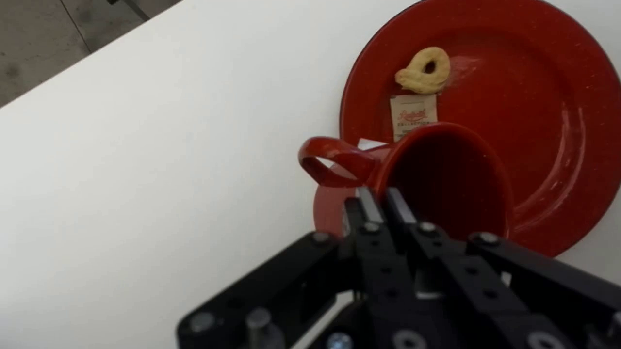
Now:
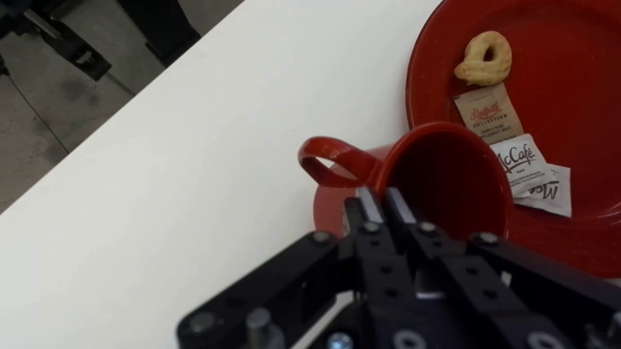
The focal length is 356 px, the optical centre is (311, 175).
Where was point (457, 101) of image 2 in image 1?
[392, 100]
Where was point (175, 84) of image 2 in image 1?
[169, 27]
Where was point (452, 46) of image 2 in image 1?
[400, 52]
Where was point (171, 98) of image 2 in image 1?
[163, 38]
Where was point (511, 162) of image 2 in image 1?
hidden
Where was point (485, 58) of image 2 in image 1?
[425, 70]
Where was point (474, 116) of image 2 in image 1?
[401, 116]
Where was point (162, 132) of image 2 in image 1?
[149, 65]
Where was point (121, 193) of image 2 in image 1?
[109, 106]
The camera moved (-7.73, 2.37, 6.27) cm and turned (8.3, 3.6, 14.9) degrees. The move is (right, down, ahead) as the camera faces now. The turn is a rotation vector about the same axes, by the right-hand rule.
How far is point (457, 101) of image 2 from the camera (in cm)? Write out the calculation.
In image 1: (392, 100)
Lens distortion: small
Corrected for the turn = (392, 100) rotated by (-8.3, -3.6, -14.9) degrees = (353, 138)
Shift in x = 353 - 457 = -104 px
Pixels from centre = 353 - 311 = 42 px
Depth = (focal length × move right - pixels from centre × move ahead) / shift = (356 × (-7.73) - 42 × 6.27) / (-104) = (-2751.88 - 263.34) / (-104) = -3015.22 / (-104) = 29.0 cm
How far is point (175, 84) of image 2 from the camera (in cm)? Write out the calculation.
In image 1: (169, 27)
Lens distortion: small
Corrected for the turn = (169, 27) rotated by (-8.3, -3.6, -14.9) degrees = (122, 123)
Shift in x = 122 - 175 = -53 px
Pixels from centre = 122 - 311 = -189 px
Depth = (focal length × move right - pixels from centre × move ahead) / shift = (356 × (-7.73) - (-189) × 6.27) / (-53) = (-2751.88 - (-1185.03)) / (-53) = -1566.85 / (-53) = 29.6 cm
